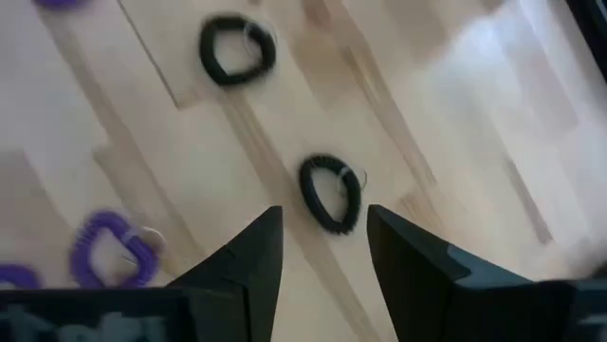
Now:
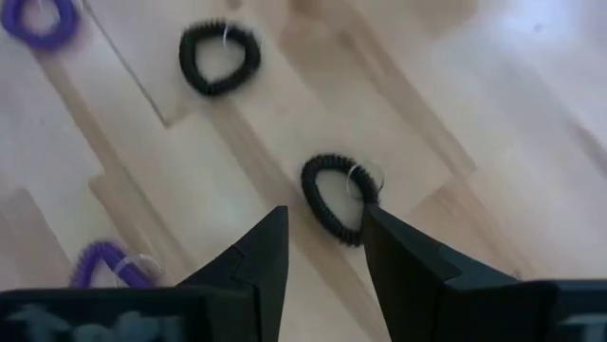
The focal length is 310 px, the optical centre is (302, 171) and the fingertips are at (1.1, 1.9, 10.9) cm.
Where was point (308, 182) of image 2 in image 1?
[305, 178]
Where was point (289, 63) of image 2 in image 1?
[299, 68]
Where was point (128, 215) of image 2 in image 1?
[134, 188]
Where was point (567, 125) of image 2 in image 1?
[501, 158]
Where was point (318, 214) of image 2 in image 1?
[311, 205]
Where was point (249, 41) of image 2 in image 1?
[267, 41]
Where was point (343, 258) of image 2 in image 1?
[326, 244]
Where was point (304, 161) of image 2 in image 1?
[303, 158]
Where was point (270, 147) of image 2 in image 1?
[274, 141]
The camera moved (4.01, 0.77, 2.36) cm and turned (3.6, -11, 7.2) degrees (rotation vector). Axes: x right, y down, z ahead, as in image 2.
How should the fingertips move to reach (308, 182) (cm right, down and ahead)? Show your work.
In image 1: (305, 178)
Lens distortion: small
Without the rotation = (305, 178) rotated by (-3.6, 11, -7.2) degrees = (367, 194)
Parallax in x = 367 - 308 = 59 px
Pixels from centre = 367 - 302 = 65 px
Depth = (focal length * move right - pixels from centre * move ahead) / parallax = (310 * 4.01 - 65 * 2.36) / 59 = (1243.1 - 153.4) / 59 = 1089.7 / 59 = 18.5 cm
Right of the camera = (x - centre x) * depth / focal length = (308 - 302) * 18.5 / 310 = 0.4 cm
Down from the camera = (y - centre y) * depth / focal length = (182 - 171) * 18.5 / 310 = 0.7 cm
From the fingertips = (right, down, depth) - fingertips = (0.4, 0.7, 18.5) - (1.1, 1.9, 10.9) = (-0.7, -1.2, 7.6) cm
Between the fingers? no
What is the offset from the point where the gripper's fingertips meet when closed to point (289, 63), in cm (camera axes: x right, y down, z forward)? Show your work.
In image 1: (299, 68)
Lens distortion: small
Without the rotation = (299, 68) rotated by (-3.6, 11, -7.2) degrees = (347, 86)
Parallax in x = 347 - 289 = 58 px
Pixels from centre = 347 - 302 = 45 px
Depth = (focal length * move right - pixels from centre * move ahead) / parallax = (310 * 4.01 - 45 * 2.36) / 58 = (1243.1 - 106.2) / 58 = 1136.9 / 58 = 19.6 cm
Right of the camera = (x - centre x) * depth / focal length = (289 - 302) * 19.6 / 310 = -0.8 cm
Down from the camera = (y - centre y) * depth / focal length = (63 - 171) * 19.6 / 310 = -6.8 cm
From the fingertips = (right, down, depth) - fingertips = (-0.8, -6.8, 19.6) - (1.1, 1.9, 10.9) = (-1.9, -8.7, 8.7) cm
Between the fingers? no
